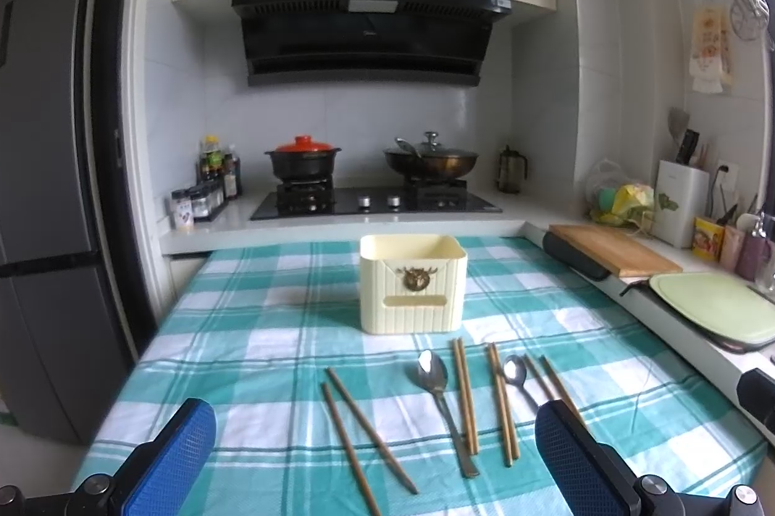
Q1. Quick one: the cream utensil holder at pixel (412, 276) narrower than 4 in?
a: No
b: Yes
A1. a

Q2. Using the wrist camera's axes, express the position of the cream utensil holder at pixel (412, 276) relative to the small spoon at pixel (515, 371) as left/right, up/down and forward/back distances.
a: 5.3 in to the right / 5.1 in down / 2.9 in forward
b: 5.3 in to the left / 5.1 in down / 2.9 in forward
c: 5.3 in to the right / 5.1 in up / 2.9 in forward
d: 5.3 in to the left / 5.1 in up / 2.9 in forward
A2. d

Q3. On screen, relative to the cream utensil holder at pixel (412, 276), is the large spoon at pixel (433, 376) up or down?
a: down
b: up
A3. a

